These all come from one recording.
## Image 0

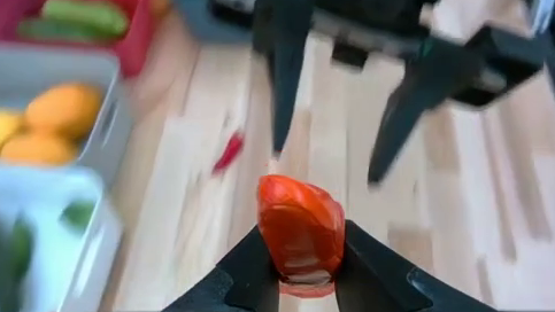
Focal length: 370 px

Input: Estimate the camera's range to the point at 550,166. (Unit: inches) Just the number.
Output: 17.2
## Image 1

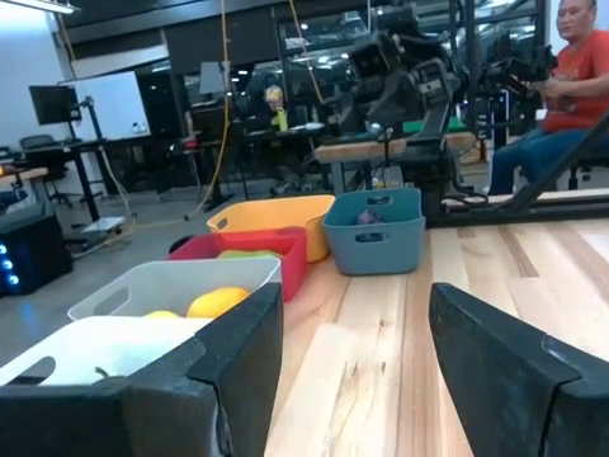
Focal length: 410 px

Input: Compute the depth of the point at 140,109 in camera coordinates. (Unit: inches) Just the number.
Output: 156.3
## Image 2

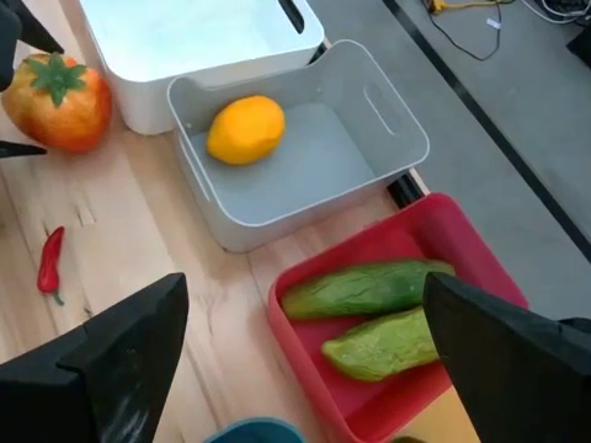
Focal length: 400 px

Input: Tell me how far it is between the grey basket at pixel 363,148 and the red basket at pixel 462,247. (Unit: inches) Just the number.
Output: 5.4
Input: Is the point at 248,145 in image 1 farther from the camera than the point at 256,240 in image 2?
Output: Yes.
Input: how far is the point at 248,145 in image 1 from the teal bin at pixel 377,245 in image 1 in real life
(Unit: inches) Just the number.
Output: 136.8
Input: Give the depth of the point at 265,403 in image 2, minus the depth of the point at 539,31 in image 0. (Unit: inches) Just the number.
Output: -10.1
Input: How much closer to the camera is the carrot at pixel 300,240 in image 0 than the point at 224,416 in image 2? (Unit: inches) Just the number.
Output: 8.3
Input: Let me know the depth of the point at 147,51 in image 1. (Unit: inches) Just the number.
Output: 166.2
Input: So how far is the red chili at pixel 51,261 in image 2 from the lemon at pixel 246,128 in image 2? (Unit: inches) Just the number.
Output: 7.4
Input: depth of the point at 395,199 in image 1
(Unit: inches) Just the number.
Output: 28.0
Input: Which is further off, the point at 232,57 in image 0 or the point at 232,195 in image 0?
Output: point at 232,57 in image 0
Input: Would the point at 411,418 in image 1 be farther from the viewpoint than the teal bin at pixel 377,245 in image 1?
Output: No.
